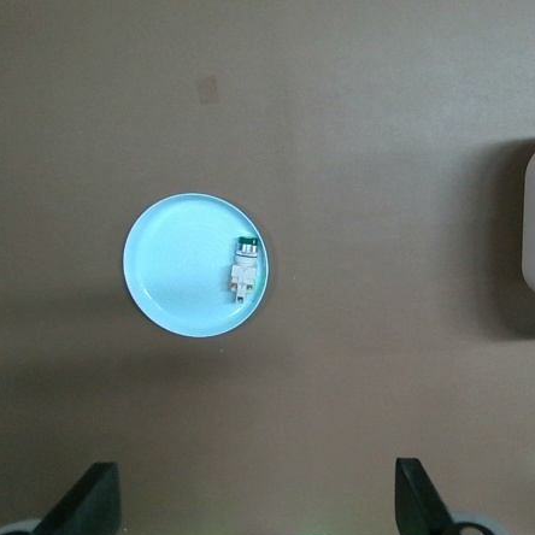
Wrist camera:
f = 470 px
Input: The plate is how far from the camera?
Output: Around 23.6 in.
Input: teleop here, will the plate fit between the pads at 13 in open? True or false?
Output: True.
